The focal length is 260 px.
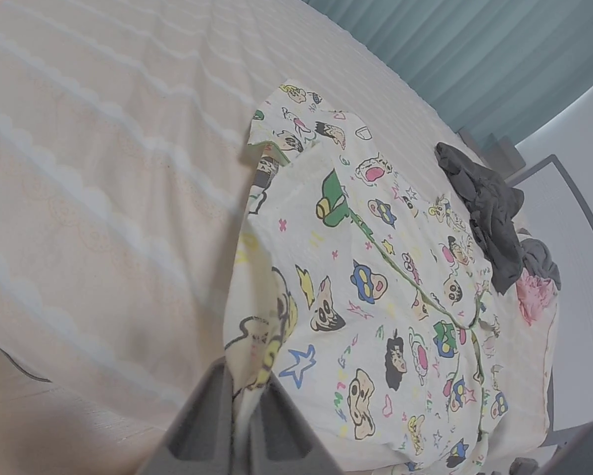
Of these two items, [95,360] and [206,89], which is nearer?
[95,360]

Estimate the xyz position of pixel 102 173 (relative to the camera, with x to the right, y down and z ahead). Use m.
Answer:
(-0.138, -0.046, 0.148)

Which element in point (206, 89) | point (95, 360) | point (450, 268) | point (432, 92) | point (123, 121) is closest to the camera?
point (95, 360)

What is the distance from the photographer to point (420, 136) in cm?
73.6

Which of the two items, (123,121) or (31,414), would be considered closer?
(123,121)

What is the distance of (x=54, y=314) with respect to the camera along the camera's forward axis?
0.108 meters

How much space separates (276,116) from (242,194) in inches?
5.78

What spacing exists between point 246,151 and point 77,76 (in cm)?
18.8

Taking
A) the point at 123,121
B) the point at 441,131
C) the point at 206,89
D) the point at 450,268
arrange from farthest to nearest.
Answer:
the point at 441,131
the point at 450,268
the point at 206,89
the point at 123,121

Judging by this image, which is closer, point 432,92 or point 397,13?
point 397,13

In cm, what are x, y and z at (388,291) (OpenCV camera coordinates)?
(10.1, 5.9, 28.1)

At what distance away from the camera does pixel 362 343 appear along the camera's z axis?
209 millimetres

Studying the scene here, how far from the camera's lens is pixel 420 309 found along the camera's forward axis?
30.9 cm

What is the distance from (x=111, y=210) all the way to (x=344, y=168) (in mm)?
284

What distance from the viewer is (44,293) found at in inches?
4.18

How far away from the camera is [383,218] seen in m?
0.350

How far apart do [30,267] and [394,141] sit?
24.74 inches

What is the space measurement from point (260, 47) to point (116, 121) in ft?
1.139

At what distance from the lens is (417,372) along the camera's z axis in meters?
0.265

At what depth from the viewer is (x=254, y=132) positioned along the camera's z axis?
0.843 ft

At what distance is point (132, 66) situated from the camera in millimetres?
207

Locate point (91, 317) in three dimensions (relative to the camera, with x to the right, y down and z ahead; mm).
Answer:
(-121, 51, 120)

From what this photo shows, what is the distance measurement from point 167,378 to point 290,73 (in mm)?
475
